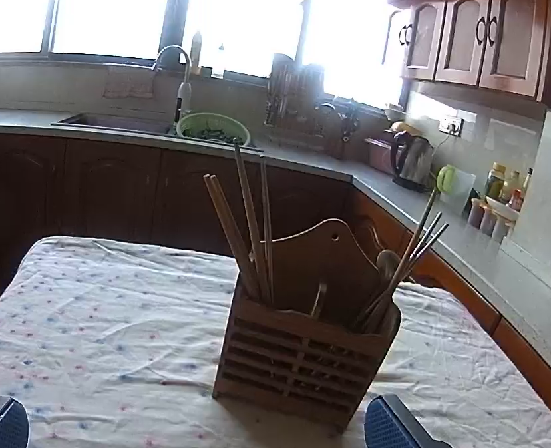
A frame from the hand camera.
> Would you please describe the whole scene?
This is a kitchen with a cloth-covered table in the foreground, on which a brown wooden holder contains chopsticks and other utensils. Behind it, a counter with a sink, a green basin, a kettle and some bottles runs along the walls. Bright windows are at the back, and wooden cabinets are above and below the counter.
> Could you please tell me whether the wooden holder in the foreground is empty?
No, it has chopsticks and other utensils in it.
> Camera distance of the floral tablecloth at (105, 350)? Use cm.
39.3
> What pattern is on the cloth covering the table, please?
Small, scattered floral-like spots
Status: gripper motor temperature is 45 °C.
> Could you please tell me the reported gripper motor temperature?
45 °C
